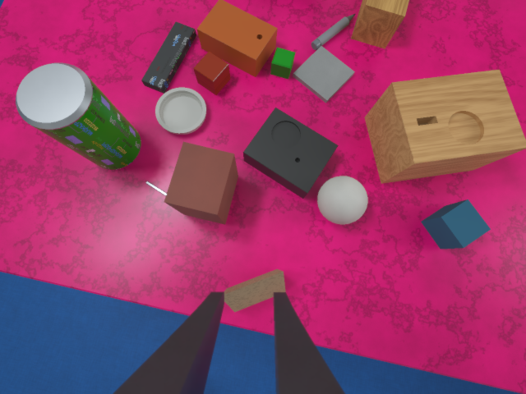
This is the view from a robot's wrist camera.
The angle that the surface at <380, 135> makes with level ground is 90°.
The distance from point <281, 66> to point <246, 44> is 2.0 in.
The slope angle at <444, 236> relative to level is 90°.
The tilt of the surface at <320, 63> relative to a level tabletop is 0°.
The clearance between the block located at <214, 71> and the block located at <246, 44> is 0.7 in.
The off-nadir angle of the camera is 13°.
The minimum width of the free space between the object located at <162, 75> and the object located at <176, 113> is 0.3 in.
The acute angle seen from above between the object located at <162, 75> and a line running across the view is 67°.
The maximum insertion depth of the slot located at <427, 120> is 0.6 in.
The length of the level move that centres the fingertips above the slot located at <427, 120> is 9.8 in.
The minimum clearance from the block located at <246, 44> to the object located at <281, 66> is 0.4 in.
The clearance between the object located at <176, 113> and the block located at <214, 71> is 0.6 in.
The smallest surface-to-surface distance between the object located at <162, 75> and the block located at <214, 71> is 1.3 in.
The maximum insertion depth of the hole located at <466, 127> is 0.2 in.
